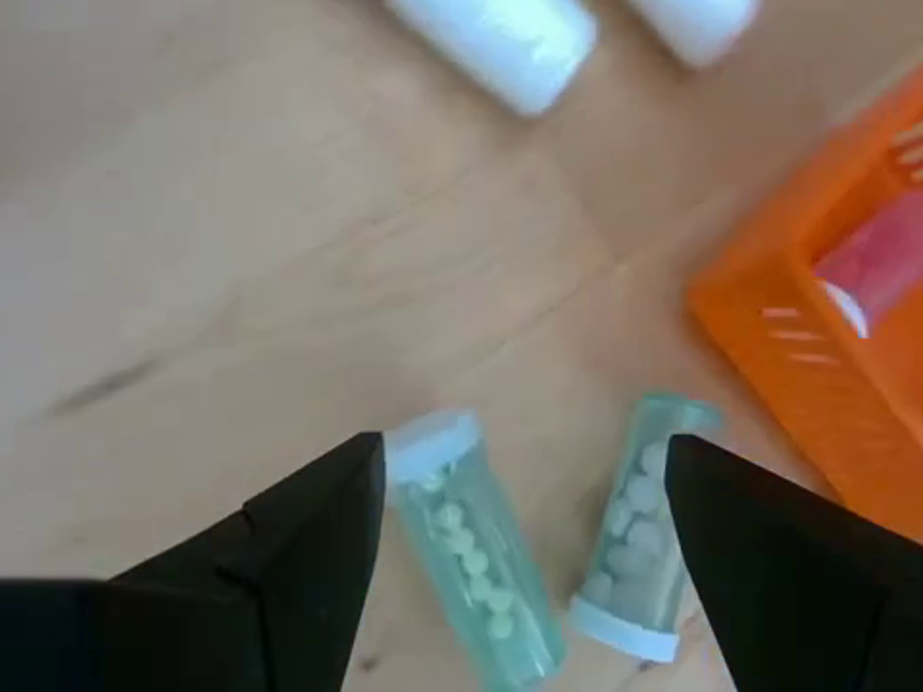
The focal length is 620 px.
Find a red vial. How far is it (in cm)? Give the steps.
Location: (891, 264)
Edge pixels: (864, 224), (920, 279)
Span in pixels = sqrt((920 - 864)^2 + (279 - 224)^2) = 78 px
Real span ≈ 2.6 cm
Distance from the camera = focal length * real span / span in pixels = 620 * 2.6 / 78 = 20.7 cm
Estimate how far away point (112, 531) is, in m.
0.149
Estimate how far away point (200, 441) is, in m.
0.156
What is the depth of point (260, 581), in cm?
5.8
